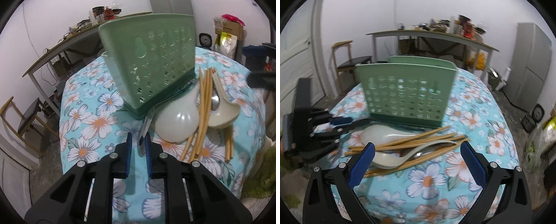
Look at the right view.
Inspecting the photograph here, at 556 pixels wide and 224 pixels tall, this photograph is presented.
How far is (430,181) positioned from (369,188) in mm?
105

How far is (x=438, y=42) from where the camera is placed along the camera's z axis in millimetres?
1460

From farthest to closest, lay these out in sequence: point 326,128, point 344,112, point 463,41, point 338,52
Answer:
point 338,52 → point 463,41 → point 344,112 → point 326,128

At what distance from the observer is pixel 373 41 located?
850mm

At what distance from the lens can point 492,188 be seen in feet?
0.134

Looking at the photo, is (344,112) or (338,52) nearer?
(344,112)

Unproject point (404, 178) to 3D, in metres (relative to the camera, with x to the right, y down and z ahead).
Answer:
(-0.021, 0.109, 0.153)

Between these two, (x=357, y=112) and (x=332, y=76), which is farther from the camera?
(x=332, y=76)

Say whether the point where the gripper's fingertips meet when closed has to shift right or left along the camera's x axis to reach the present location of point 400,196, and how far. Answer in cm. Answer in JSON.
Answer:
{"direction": "left", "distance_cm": 2.6}

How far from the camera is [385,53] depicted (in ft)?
5.495

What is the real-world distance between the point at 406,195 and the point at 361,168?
0.344 ft

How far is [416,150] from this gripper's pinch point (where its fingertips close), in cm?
5.6

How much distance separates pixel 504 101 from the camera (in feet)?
4.531

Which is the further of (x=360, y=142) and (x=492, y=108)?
(x=492, y=108)

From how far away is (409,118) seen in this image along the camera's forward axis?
234 mm

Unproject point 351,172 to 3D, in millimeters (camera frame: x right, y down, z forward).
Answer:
(-49, 43, 59)

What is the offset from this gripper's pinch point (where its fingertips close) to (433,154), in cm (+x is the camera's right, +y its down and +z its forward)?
(3.0, 4.0, 6.1)

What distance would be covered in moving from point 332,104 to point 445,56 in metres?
1.577

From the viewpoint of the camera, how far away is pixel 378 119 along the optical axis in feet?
0.812

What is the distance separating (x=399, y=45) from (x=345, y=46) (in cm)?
80.0

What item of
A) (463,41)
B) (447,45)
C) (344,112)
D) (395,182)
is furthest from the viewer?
(447,45)

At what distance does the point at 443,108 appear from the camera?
0.207 m

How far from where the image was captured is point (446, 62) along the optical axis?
0.190 metres

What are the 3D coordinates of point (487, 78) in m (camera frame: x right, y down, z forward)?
(1.159, -0.575, 1.377)

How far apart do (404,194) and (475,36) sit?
2292 millimetres

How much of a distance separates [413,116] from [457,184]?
0.164 meters

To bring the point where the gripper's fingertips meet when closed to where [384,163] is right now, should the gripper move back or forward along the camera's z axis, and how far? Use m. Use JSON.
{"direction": "forward", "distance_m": 0.024}
